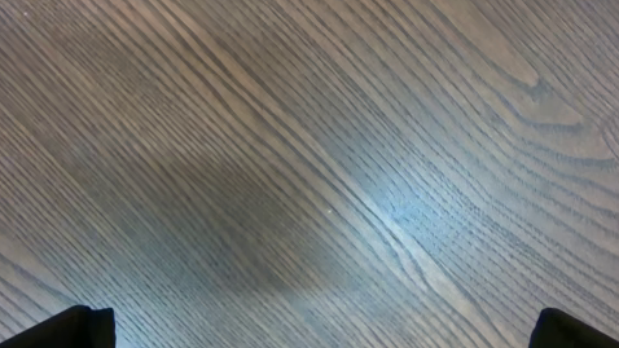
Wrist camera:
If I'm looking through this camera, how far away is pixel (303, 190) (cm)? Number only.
24.5
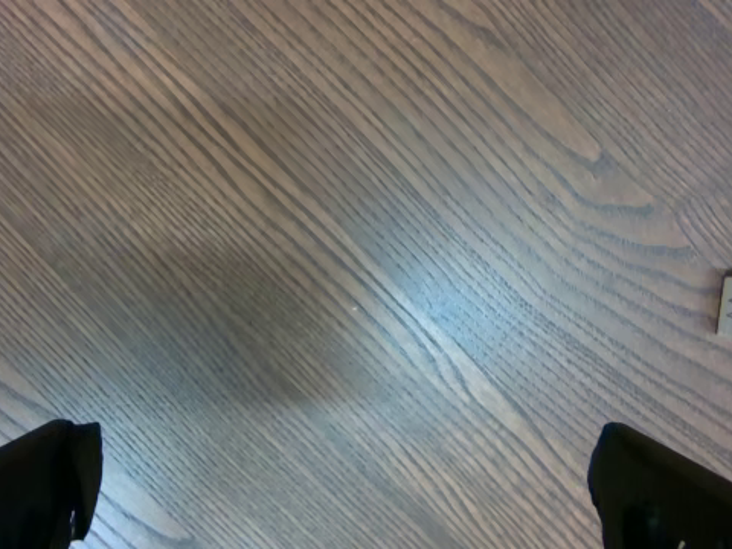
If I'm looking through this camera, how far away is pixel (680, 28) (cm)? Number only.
26.6
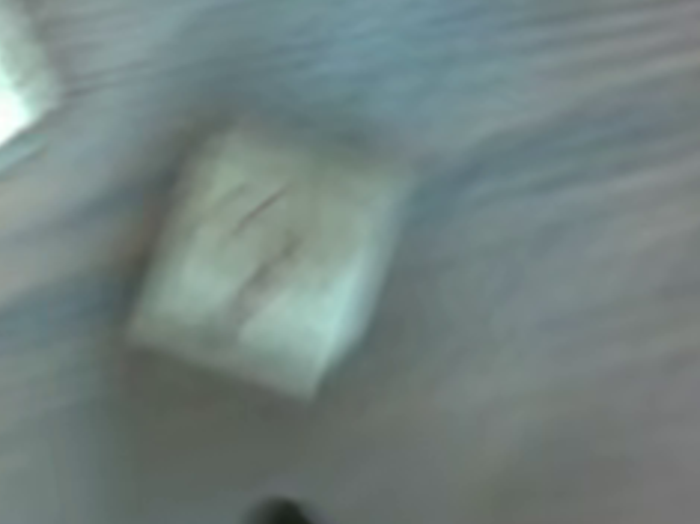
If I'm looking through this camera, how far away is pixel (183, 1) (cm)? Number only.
17.0
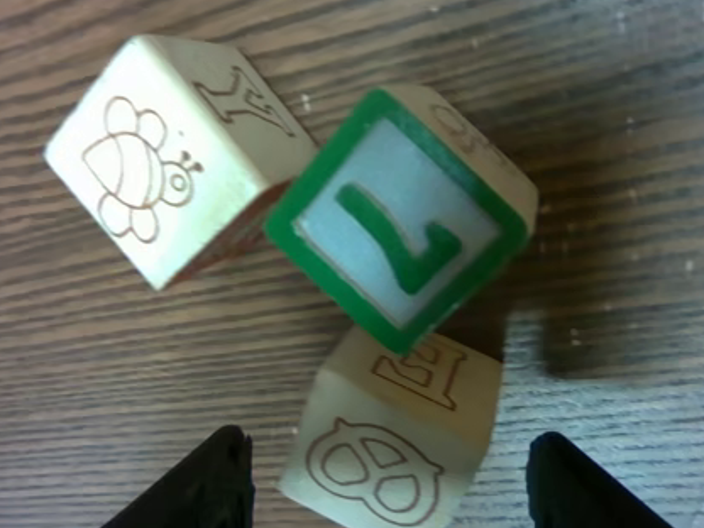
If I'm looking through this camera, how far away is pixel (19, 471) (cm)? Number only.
17.2
